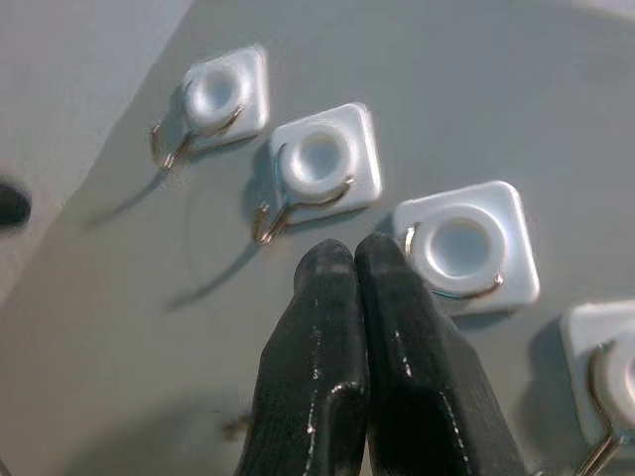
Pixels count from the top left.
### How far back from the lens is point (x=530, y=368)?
4.7 inches

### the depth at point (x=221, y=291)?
6.5 inches

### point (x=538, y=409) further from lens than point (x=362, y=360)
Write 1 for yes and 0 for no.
1

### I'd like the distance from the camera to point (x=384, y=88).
6.0 inches

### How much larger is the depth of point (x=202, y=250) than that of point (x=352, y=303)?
4.0 inches

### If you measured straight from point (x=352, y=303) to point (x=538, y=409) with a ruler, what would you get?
3.3 inches

